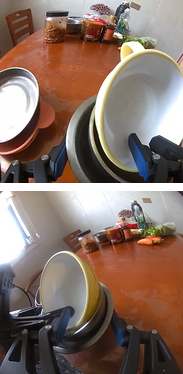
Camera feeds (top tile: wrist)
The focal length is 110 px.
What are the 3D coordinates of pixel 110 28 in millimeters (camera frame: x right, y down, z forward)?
(79, -304, 450)

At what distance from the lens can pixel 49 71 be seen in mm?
271

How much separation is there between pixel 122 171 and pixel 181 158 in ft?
0.202

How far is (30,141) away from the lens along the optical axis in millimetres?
117

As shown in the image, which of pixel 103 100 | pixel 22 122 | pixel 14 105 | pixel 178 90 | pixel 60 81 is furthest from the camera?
pixel 60 81

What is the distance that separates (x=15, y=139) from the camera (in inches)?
4.06

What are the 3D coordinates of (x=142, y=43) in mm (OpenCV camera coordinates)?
(277, -282, 524)

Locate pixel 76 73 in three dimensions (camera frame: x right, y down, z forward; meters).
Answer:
(-0.039, -0.047, 0.283)

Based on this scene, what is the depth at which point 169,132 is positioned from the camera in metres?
0.096

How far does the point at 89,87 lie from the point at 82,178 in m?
0.202

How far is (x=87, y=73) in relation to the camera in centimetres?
29.2

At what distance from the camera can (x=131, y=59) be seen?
0.073m

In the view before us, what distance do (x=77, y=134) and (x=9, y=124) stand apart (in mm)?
124

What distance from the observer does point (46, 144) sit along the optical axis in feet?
0.479

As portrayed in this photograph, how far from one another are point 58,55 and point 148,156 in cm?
35.9

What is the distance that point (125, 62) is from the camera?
2.84 inches

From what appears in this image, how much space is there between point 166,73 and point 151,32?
4.647 feet

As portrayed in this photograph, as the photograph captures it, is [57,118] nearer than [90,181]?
No

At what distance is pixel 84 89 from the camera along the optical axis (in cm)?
24.8

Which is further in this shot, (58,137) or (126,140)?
(58,137)

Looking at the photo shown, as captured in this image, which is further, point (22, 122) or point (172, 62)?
point (22, 122)

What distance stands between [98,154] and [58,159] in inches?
1.53

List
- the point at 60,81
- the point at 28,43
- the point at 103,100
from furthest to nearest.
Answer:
the point at 28,43 > the point at 60,81 > the point at 103,100
